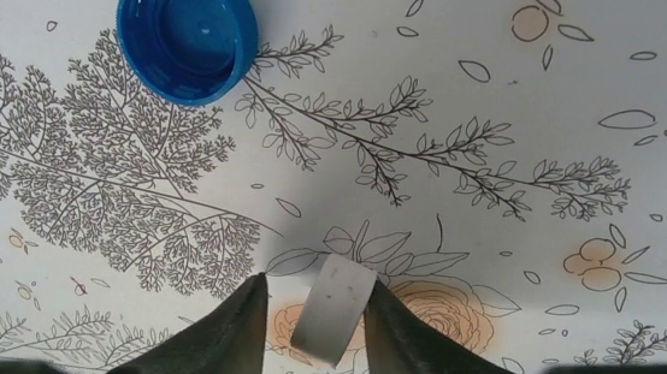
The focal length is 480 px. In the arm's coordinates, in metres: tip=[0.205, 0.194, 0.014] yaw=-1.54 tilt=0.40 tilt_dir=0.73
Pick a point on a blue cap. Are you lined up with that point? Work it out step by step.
Blue cap: at (188, 33)
Going straight down, the gripper lands at: (314, 287)
Error right in the picture ≈ -0.033 m
Error up in the picture ≈ 0.074 m
Picture right, in the arm's axes = (cos(yaw), sin(yaw)) = (cos(-1.54), sin(-1.54)) = (0.031, -1.000)
Picture up, in the arm's axes = (-sin(yaw), cos(yaw)) = (1.000, 0.031)
Move = error right × picture right + error up × picture up = -0.033 × (0.031, -1.000) + 0.074 × (1.000, 0.031) = (0.073, 0.035) m
Goal = tip + move = (0.205, 0.194) + (0.073, 0.035) = (0.278, 0.229) m
Length of the move = √(0.073² + 0.035²) = 0.081 m
Lined up (within 0.02 m)? 0.081 ≥ 0.02, so no
